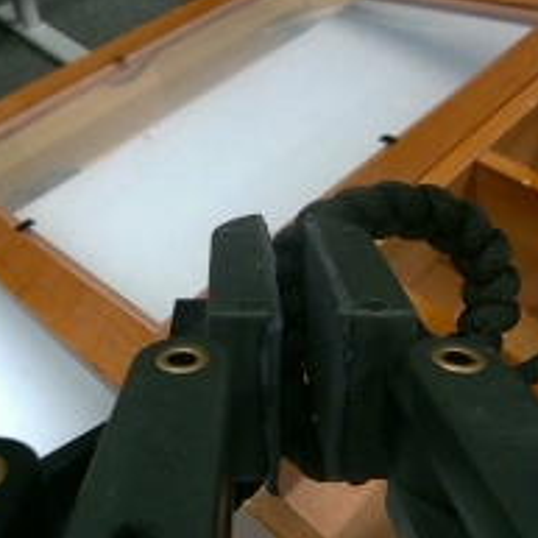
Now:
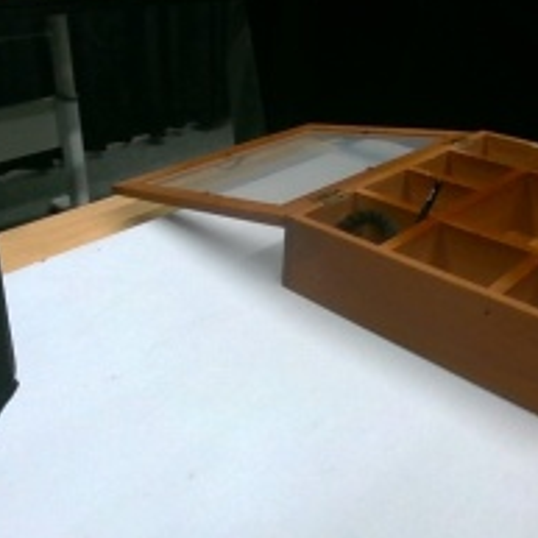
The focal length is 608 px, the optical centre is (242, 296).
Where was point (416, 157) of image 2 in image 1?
[495, 104]
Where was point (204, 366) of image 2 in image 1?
out of view
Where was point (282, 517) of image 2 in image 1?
out of view
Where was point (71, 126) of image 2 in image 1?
out of view
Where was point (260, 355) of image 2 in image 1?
out of view
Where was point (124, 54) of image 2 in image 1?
out of view
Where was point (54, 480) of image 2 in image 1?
out of view
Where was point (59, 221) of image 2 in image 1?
out of view
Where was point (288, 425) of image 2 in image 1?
out of view
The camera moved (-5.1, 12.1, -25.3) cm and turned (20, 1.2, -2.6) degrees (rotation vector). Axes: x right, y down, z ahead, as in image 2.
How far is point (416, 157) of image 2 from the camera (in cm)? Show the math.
Same point in image 1: (495, 104)
Lens distortion: small
With the camera's turn undone = (495, 104) rotated by (-20, -1.2, 2.6) degrees = (473, 334)
Shift in y = 334 - 157 = 177 px
Pixels from centre = 334 - 296 = 38 px
Depth = (focal length * move down - pixels from centre * move ahead) / shift = (608 * 12.1 - 38 * (-25.3)) / 177 = (7356.8 - (-961.4)) / 177 = 8318.2 / 177 = 47.0 cm
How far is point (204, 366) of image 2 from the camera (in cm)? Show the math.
Same point in image 1: out of view, so can't triangulate
Depth: about 32.8 cm
